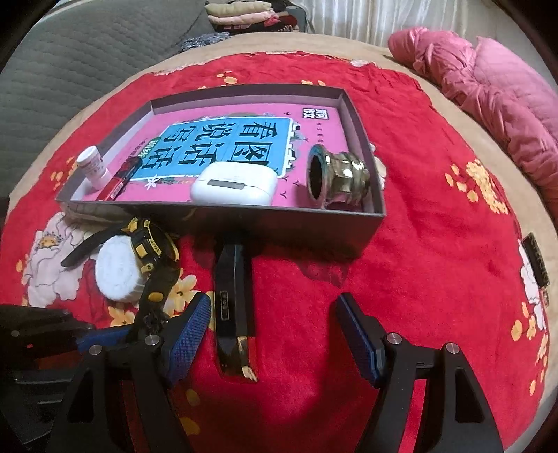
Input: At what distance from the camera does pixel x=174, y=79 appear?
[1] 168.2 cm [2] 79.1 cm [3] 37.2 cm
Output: 3
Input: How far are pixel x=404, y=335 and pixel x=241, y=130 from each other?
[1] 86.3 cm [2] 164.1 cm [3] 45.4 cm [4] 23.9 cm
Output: 4
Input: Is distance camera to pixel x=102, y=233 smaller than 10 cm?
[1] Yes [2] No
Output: 2
